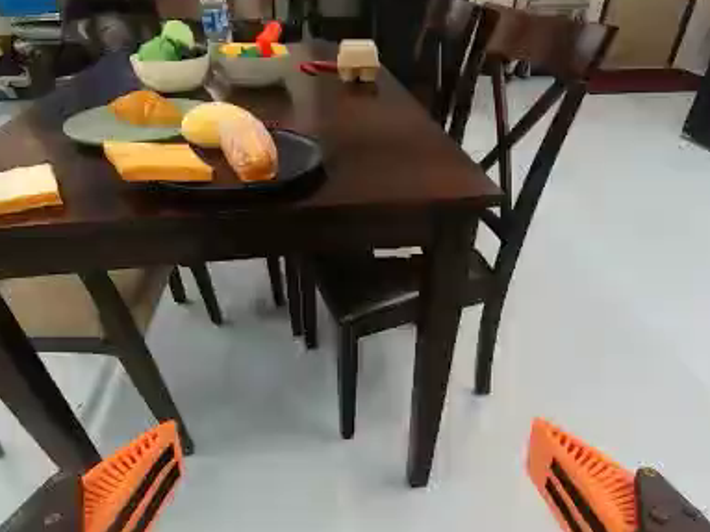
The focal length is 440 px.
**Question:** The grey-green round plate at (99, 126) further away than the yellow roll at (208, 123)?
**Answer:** Yes.

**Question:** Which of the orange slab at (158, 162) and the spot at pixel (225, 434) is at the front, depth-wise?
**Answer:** orange slab at (158, 162)

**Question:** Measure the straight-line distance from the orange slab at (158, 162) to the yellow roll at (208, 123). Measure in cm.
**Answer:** 12.5

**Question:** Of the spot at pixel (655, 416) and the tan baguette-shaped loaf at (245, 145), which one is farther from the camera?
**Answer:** spot at pixel (655, 416)

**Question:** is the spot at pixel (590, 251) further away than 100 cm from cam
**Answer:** Yes.

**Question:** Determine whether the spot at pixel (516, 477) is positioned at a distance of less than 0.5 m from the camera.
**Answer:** No.

